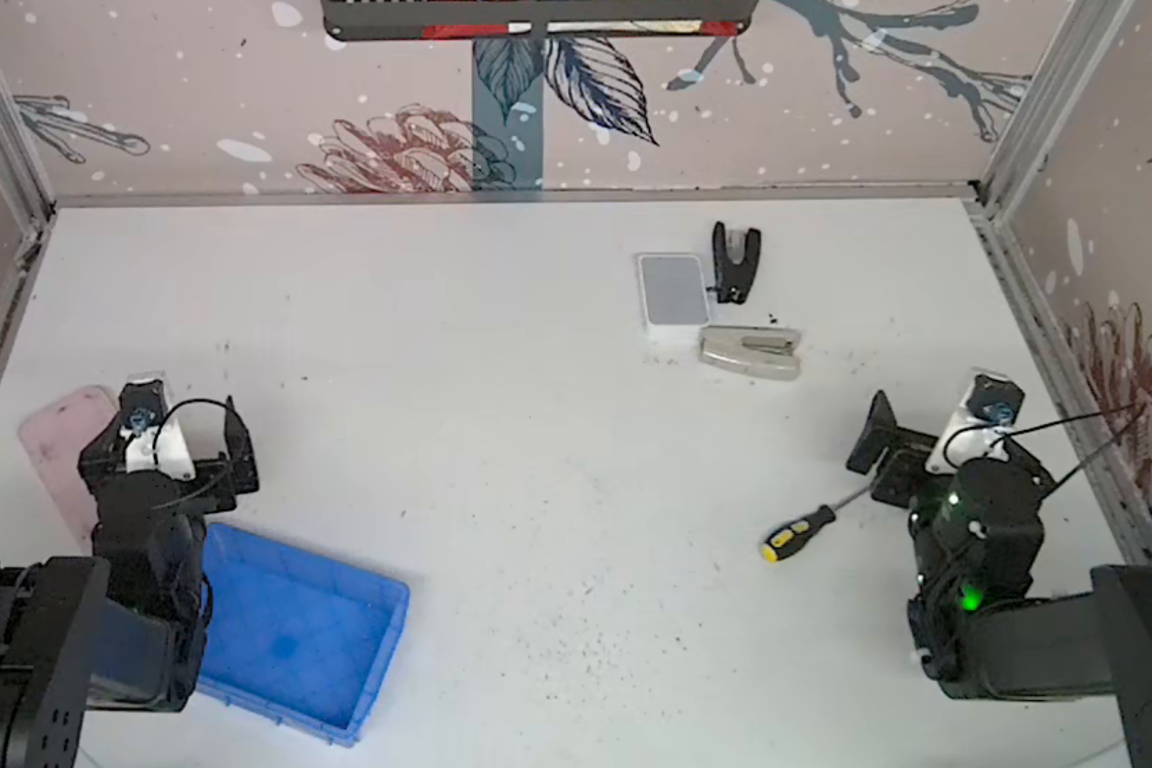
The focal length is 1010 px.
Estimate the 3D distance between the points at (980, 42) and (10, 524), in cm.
112.8
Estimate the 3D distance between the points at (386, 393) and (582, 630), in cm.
31.9
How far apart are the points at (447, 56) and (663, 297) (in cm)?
36.1
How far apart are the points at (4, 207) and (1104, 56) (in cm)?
126.1
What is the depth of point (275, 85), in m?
1.150
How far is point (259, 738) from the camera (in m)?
0.838
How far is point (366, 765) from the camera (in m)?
0.832
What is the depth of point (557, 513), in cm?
96.9
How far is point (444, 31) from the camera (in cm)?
92.6
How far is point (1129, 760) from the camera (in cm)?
49.7
